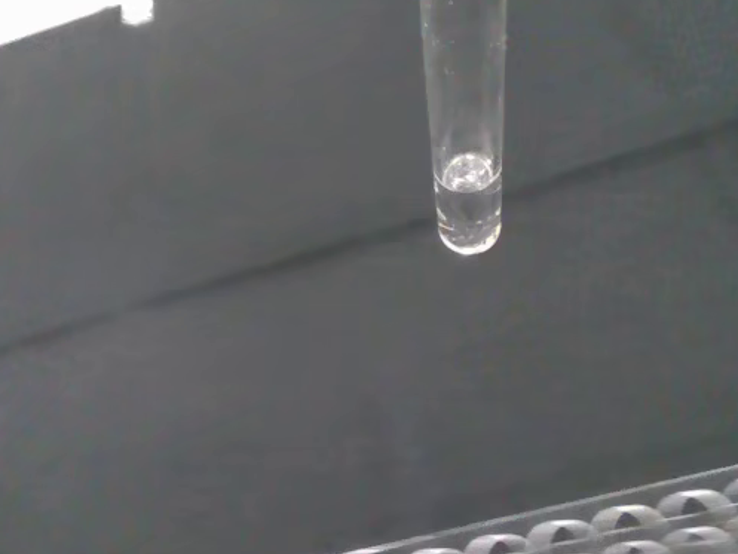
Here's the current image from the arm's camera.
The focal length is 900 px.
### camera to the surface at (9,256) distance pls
Estimated at 63cm.

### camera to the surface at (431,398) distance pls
Estimated at 47cm.

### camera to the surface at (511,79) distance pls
Estimated at 59cm.

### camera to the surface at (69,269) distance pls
Estimated at 60cm.

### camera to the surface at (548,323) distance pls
Estimated at 47cm.

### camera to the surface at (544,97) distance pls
Estimated at 57cm.

